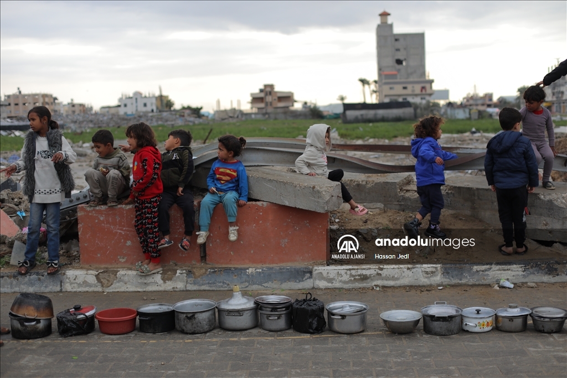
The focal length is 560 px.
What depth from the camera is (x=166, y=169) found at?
19.5 feet

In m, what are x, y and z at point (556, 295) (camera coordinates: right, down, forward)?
(2.60, 1.02, 5.36)

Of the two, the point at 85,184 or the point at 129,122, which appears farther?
the point at 129,122

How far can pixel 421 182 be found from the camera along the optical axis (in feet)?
21.0

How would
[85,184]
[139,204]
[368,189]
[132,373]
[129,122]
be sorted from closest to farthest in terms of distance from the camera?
1. [132,373]
2. [139,204]
3. [368,189]
4. [85,184]
5. [129,122]

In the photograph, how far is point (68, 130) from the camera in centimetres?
4847

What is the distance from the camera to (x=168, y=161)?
6004mm

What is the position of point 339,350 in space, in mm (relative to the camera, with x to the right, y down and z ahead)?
(419, 1212, 4227)

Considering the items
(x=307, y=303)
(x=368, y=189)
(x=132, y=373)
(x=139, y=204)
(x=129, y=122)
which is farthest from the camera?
(x=129, y=122)

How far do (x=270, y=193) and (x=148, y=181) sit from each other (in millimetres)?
1256

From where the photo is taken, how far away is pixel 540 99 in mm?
6285

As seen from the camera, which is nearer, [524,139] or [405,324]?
[405,324]

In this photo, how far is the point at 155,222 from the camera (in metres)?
5.78

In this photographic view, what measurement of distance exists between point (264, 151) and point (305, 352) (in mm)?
3083

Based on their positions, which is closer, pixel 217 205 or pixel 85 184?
pixel 217 205

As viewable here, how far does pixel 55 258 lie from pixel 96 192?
818mm

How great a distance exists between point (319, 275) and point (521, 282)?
6.73 feet

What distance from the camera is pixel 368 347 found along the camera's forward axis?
14.0 ft

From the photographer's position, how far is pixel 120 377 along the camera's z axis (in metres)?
3.82

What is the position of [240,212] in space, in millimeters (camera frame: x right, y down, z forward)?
(-458, 251, 5926)

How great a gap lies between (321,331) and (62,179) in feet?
10.5

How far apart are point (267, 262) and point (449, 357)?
2.46m

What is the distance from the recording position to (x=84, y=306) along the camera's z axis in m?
5.53
